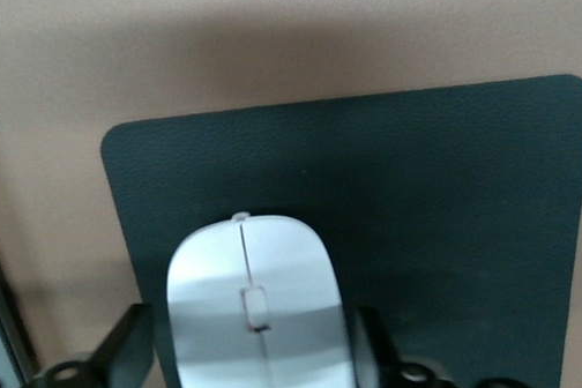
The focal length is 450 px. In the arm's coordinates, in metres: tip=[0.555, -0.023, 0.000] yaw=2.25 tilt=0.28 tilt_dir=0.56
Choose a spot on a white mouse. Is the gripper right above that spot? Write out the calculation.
White mouse: pixel (254, 336)
Spot straight below the gripper: (253, 324)
Error right in the image ≈ 0.002 m
Error up in the image ≈ 0.009 m (measured in the arm's xy plane; from this camera angle, the point appears below the landing spot)
Image right, in the arm's axes = (cos(yaw), sin(yaw)) = (cos(2.25), sin(2.25)) = (-0.628, 0.778)
Image up, in the arm's axes = (-sin(yaw), cos(yaw)) = (-0.778, -0.628)
Move = error right × image right + error up × image up = 0.002 × (-0.628, 0.778) + 0.009 × (-0.778, -0.628) = (-0.008, -0.004) m
Target = tip + move = (0.555, -0.023) + (-0.008, -0.004) = (0.547, -0.027) m
Length of the move = √((-0.008)² + (-0.004)²) = 0.009 m
Lined up (within 0.02 m)? 0.009 < 0.02, so yes
